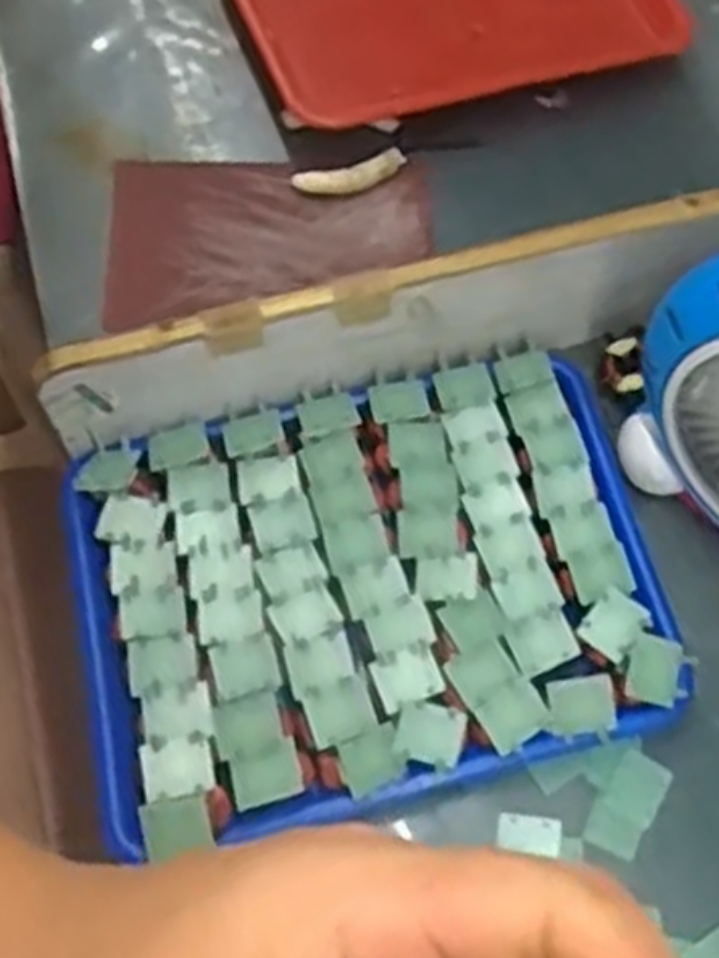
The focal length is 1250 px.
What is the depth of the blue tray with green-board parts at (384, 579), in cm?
74.0
